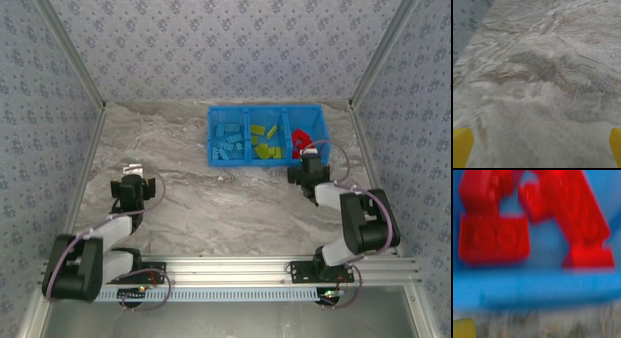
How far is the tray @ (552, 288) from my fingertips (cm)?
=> Approximately 2.6 centimeters.
